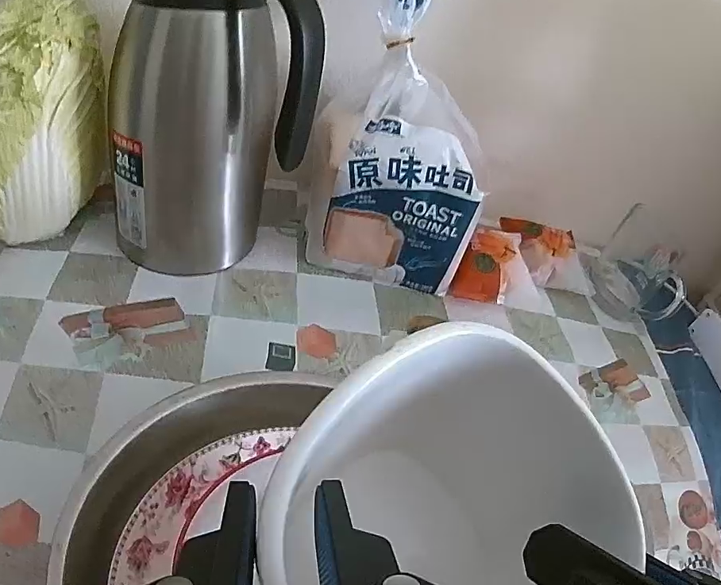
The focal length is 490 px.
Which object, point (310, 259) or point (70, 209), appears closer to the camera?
point (70, 209)

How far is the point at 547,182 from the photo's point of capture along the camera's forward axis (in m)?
0.548

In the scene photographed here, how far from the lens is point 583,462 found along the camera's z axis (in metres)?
0.133

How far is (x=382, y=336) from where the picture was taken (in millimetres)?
387

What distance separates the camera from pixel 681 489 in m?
0.364

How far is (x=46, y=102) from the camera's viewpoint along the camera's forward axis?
26.8cm

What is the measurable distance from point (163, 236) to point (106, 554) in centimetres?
24.8

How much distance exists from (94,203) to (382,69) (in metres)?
0.295

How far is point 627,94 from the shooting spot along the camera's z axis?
467 mm

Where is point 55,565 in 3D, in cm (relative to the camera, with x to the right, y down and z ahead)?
(-12.6, 11.2, 15.0)

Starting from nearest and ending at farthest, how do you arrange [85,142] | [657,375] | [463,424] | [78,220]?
[463,424]
[85,142]
[78,220]
[657,375]

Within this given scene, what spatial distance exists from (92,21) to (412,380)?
34.5 cm

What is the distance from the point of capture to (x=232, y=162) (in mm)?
336

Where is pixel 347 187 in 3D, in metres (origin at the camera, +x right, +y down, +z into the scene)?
(-0.008, -0.079, 0.364)

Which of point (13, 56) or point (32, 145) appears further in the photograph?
point (32, 145)

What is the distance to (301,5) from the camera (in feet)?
0.800

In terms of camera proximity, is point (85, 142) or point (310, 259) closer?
point (85, 142)

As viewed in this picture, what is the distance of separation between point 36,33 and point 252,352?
11.08 inches

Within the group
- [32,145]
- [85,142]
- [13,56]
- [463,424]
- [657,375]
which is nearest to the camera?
[463,424]

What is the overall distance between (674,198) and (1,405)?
0.769 metres

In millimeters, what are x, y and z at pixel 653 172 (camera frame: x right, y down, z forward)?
(383, -167, 538)

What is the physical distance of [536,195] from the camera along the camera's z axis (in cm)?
56.0

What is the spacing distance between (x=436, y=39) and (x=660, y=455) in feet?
1.453
